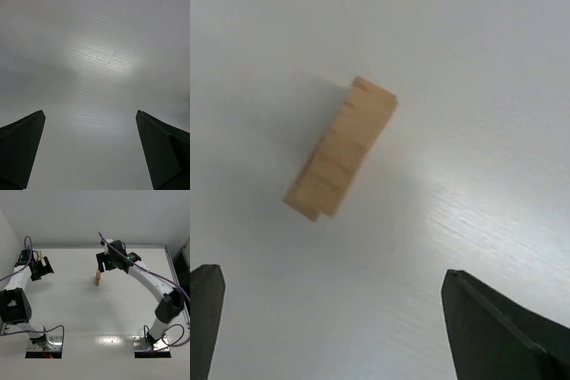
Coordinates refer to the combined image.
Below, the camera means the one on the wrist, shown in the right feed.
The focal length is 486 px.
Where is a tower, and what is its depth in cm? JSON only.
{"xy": [340, 149], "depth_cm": 28.7}
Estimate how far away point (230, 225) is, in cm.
37.0
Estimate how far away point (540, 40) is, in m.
0.34
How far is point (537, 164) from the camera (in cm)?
34.3
